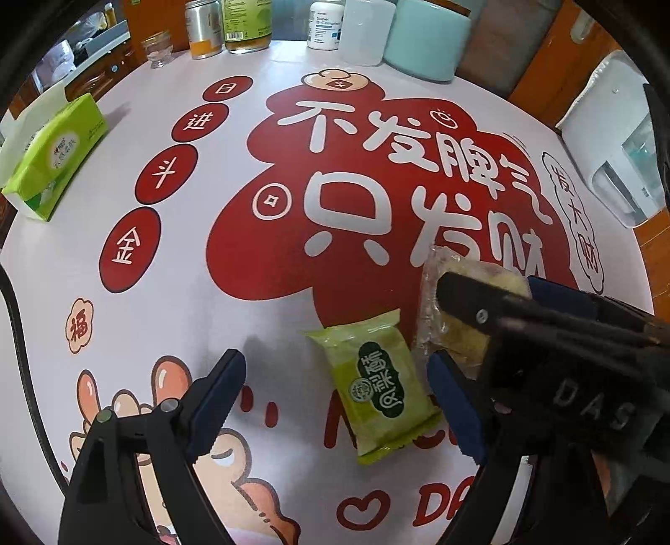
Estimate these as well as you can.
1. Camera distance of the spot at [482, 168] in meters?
Roughly 0.197 meters.
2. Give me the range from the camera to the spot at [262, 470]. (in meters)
Roughly 0.103 meters.
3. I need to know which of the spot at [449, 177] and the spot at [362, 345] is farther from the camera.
The spot at [449, 177].
